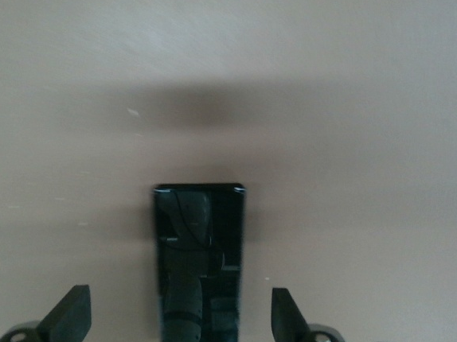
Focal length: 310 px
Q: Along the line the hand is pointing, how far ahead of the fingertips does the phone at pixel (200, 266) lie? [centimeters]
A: 9.0 cm.
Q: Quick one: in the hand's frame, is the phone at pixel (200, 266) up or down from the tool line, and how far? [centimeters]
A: Down by 2.0 cm.
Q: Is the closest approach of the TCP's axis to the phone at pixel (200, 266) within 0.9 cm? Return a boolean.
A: False
